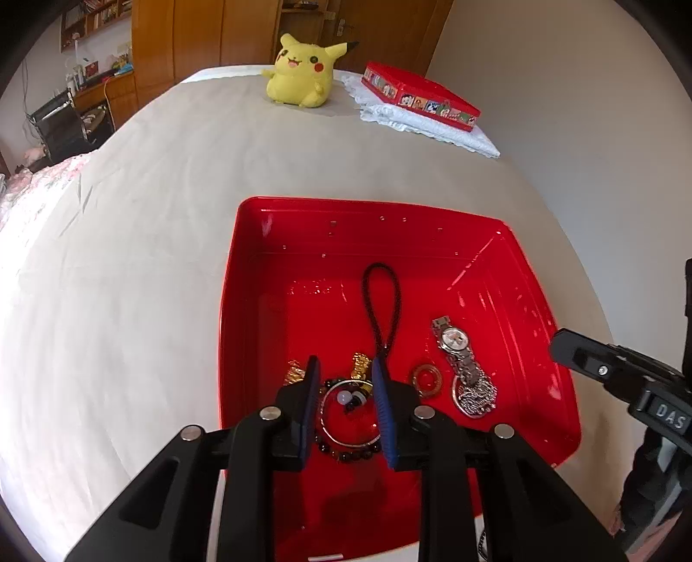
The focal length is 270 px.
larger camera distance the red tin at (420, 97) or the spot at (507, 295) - the red tin at (420, 97)
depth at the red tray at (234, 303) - 152 mm
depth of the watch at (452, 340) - 209 mm
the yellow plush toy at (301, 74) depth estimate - 345 mm
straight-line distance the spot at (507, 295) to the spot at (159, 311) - 323 mm
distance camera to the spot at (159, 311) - 182 mm
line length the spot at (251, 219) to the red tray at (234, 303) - 69 mm
